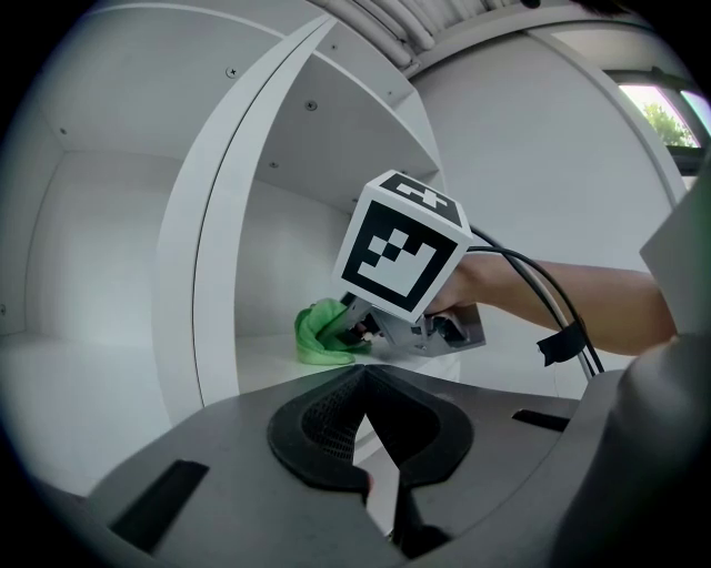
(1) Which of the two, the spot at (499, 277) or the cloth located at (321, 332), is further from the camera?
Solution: The cloth located at (321, 332).
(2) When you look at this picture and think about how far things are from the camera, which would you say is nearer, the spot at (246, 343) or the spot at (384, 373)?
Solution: The spot at (384, 373).
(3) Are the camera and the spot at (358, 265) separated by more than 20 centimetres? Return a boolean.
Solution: False
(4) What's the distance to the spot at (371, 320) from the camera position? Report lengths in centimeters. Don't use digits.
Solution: Fifteen centimetres.
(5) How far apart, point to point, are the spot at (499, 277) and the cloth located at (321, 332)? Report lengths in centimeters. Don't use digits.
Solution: Nineteen centimetres.
